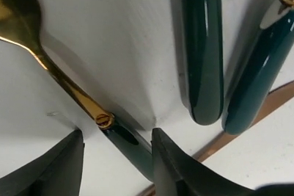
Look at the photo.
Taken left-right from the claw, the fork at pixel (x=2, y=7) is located 0.031 m to the left.
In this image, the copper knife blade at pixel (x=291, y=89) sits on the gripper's right.
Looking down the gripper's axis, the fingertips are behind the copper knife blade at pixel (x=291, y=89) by 0.010 m.
